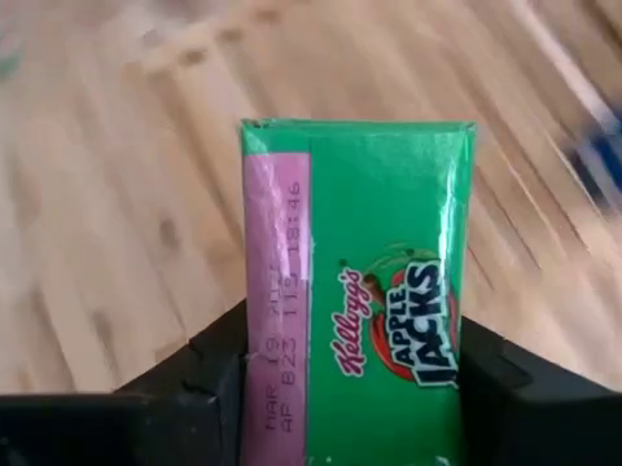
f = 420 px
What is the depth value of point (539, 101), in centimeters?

41.3 centimeters.

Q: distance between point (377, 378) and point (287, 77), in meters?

0.418 meters.

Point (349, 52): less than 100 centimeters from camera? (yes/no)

Yes.

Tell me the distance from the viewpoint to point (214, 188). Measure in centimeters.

43.3 centimeters.

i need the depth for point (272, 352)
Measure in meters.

0.071 meters.

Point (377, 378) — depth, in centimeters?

7.1 centimeters.

